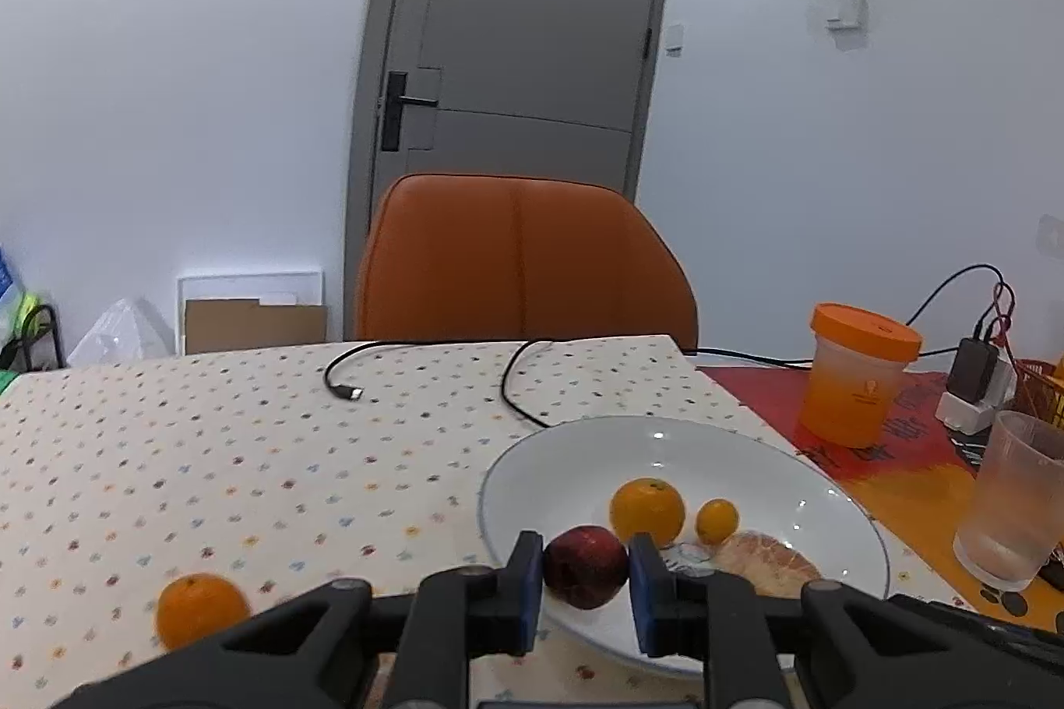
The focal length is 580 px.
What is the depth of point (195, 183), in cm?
127.8
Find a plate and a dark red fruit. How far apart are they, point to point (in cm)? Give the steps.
Plate: at (517, 481), depth: about 29.7 cm
Dark red fruit: at (585, 565), depth: about 13.3 cm
Offset in the image plane: about 3.6 cm
Depth offset = 29.7 - 13.3 = 16.4 cm
Straight-line distance = sqrt(offset in the image plane^2 + depth offset^2) = sqrt(3.6^2 + 16.4^2) = 16.8 cm
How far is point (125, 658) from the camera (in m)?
0.17
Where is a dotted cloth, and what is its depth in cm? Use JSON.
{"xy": [206, 450], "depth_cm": 32.1}
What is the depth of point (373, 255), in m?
0.58
